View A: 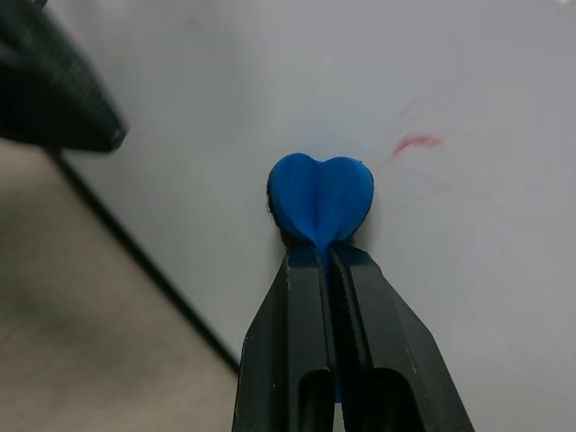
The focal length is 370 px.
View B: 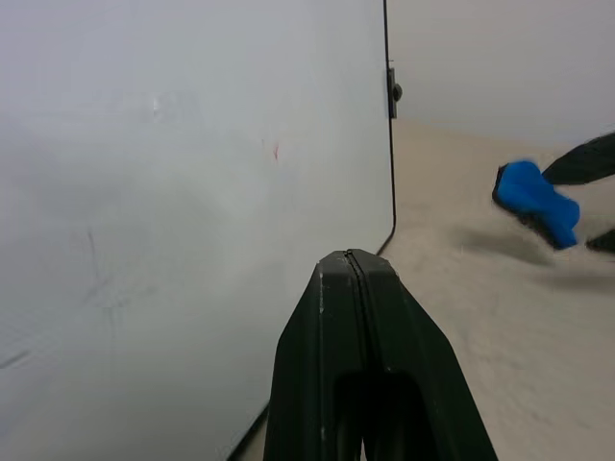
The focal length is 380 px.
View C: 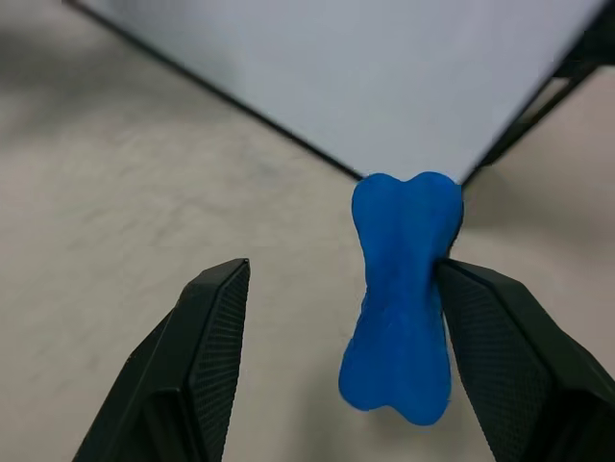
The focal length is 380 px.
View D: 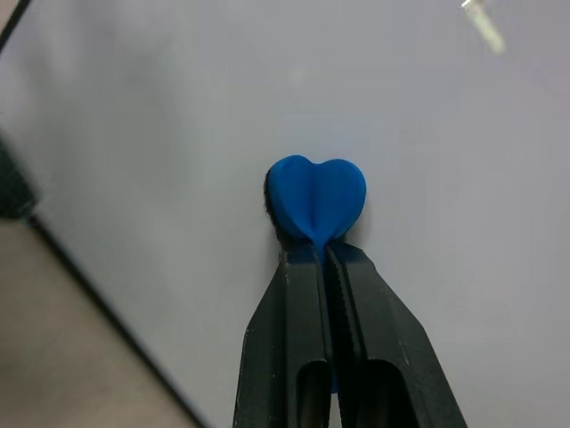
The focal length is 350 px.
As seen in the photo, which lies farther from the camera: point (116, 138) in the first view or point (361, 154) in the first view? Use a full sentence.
Out of point (116, 138) in the first view and point (361, 154) in the first view, the one further from the camera is point (361, 154) in the first view.
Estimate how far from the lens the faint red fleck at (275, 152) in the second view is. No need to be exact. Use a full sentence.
The depth of the faint red fleck at (275, 152) in the second view is 16 centimetres.
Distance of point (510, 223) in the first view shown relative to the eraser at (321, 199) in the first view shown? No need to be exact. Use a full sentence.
The real-world distance between the eraser at (321, 199) in the first view shown and point (510, 223) in the first view shown is approximately 5 centimetres.
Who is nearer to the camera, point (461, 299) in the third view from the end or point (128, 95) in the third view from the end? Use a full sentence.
In the comparison between point (461, 299) in the third view from the end and point (128, 95) in the third view from the end, the closer to the camera is point (128, 95) in the third view from the end.
